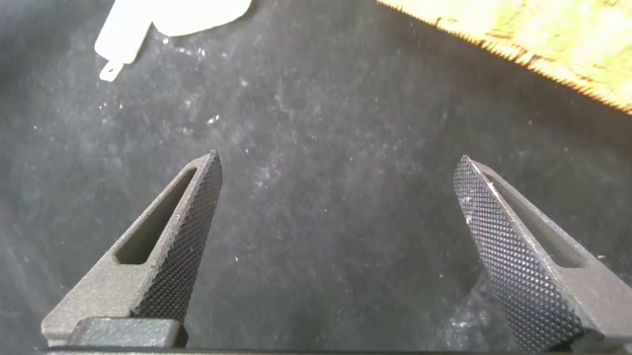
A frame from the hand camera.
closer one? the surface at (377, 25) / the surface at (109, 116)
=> The surface at (377, 25).
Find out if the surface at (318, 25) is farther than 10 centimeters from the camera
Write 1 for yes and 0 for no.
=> 1
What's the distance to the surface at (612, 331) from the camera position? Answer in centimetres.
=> 6.4 centimeters.
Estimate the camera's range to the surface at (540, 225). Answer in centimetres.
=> 9.0 centimeters.
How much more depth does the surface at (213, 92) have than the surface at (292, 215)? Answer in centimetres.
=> 4.2 centimeters.
